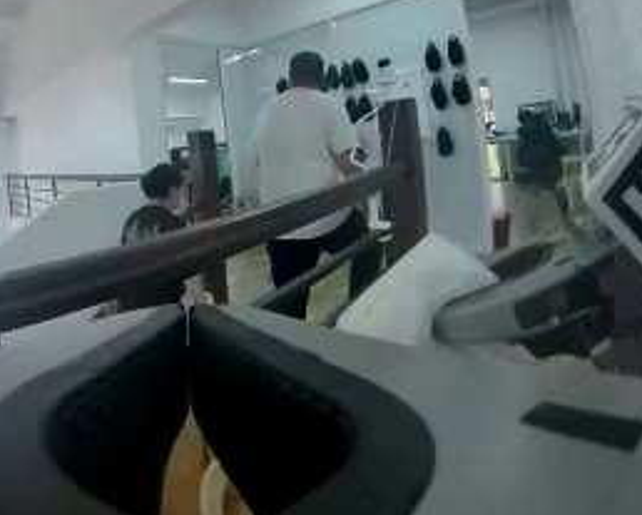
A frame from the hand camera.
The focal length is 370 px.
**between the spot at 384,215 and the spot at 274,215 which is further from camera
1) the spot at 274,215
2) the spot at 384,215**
2) the spot at 384,215

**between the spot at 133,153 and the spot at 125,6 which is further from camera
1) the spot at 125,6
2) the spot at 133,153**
2) the spot at 133,153

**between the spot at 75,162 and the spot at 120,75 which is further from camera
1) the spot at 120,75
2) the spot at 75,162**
2) the spot at 75,162

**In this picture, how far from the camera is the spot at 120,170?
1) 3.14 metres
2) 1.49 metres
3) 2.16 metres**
1) 3.14 metres

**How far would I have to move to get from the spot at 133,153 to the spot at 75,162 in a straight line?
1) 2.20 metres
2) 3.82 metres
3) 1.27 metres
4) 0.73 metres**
3) 1.27 metres

